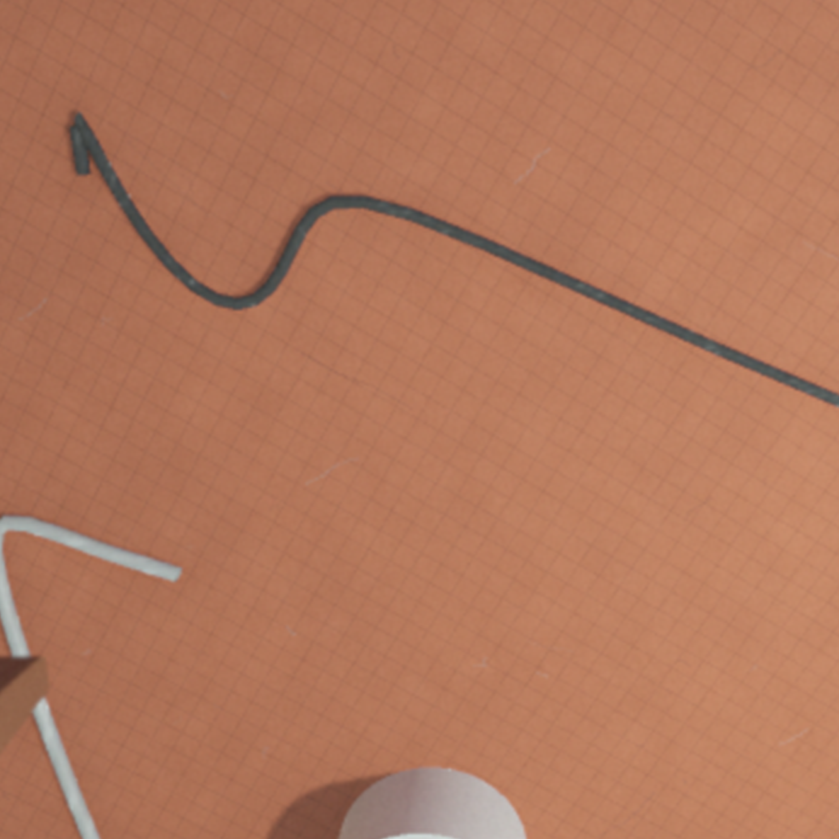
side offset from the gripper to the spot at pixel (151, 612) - left by 155 millimetres
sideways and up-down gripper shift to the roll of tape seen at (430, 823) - left by 26 millimetres and down by 210 millimetres
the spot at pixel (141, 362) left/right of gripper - left
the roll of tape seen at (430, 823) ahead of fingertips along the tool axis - 242 millimetres
